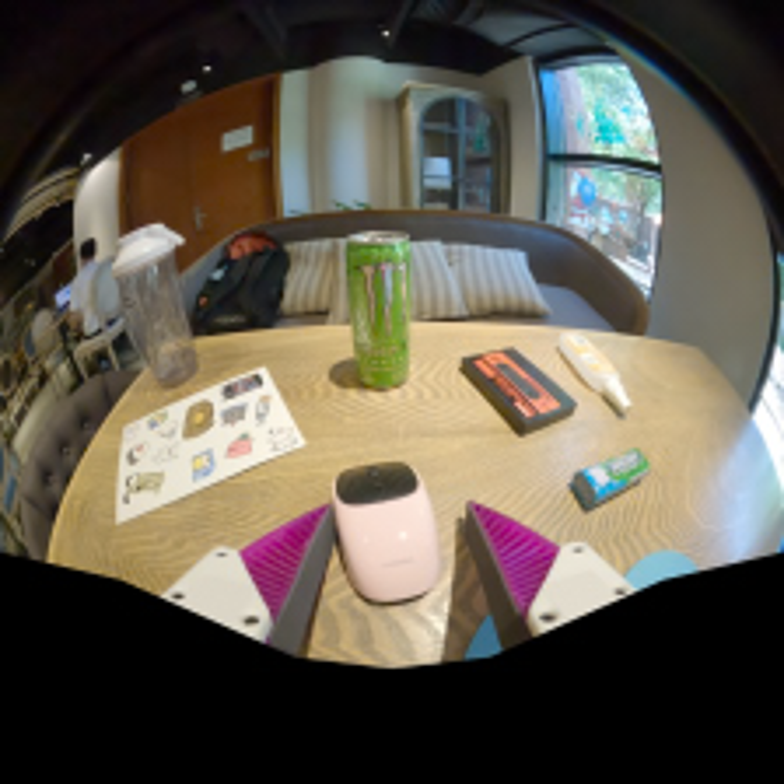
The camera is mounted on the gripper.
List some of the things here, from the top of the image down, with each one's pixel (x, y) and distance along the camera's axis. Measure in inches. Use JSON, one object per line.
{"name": "green drink can", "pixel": [376, 260], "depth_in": 9.5}
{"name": "clear plastic bottle", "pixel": [145, 274], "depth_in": 9.4}
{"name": "striped pillow", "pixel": [491, 281], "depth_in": 39.6}
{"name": "striped pillow", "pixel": [309, 281], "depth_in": 41.9}
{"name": "gray sofa", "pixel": [582, 288], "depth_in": 43.6}
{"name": "striped pillow", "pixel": [435, 292], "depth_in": 38.9}
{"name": "black backpack", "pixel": [239, 295], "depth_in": 38.0}
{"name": "white glue bottle", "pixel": [575, 348], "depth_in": 13.8}
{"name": "white sticker sheet", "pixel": [236, 425], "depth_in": 11.0}
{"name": "pink electronic device", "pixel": [390, 551], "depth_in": 5.9}

